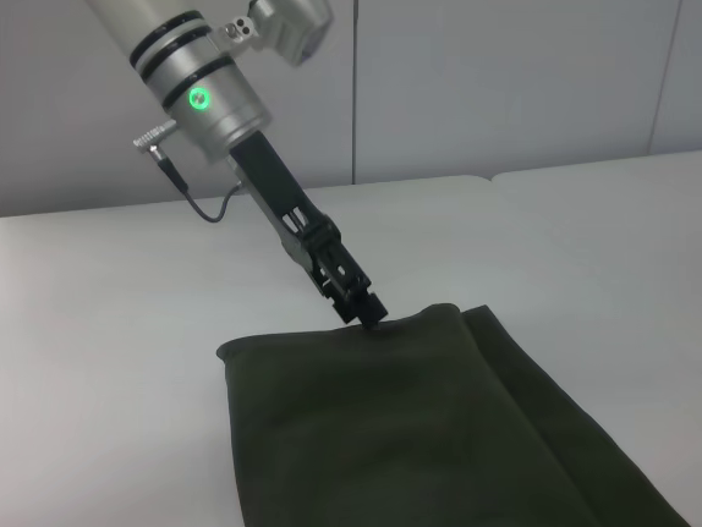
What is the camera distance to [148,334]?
592mm

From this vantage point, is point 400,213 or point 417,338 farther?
point 400,213

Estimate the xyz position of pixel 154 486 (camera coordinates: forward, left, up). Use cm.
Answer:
(44.8, 11.8, -13.4)

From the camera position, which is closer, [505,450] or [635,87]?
[505,450]

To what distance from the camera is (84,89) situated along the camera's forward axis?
77.6 cm

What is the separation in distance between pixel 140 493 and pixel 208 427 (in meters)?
0.07

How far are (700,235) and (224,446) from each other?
1.728 ft

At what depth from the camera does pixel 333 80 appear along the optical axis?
0.83 m

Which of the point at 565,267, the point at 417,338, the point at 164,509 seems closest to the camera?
the point at 164,509

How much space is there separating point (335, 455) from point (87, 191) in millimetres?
503

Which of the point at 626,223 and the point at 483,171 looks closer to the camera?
the point at 626,223

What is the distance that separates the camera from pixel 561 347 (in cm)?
57.5

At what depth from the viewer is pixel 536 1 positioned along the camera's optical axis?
2.720 feet

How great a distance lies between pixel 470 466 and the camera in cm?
45.9

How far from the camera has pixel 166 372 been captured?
54.9cm

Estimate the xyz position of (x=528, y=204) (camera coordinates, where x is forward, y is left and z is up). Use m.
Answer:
(0.816, -0.195, 0.064)

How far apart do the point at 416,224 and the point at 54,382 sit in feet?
1.27

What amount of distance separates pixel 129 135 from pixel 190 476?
46.6 cm

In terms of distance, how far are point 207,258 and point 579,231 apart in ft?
1.22

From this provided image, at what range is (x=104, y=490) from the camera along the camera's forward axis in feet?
1.46

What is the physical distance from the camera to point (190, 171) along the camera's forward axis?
840 millimetres

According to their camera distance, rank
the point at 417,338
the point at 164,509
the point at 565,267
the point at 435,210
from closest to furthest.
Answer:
the point at 164,509, the point at 417,338, the point at 565,267, the point at 435,210

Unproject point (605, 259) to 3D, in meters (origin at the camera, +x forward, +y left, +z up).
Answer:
(0.703, -0.240, 0.003)
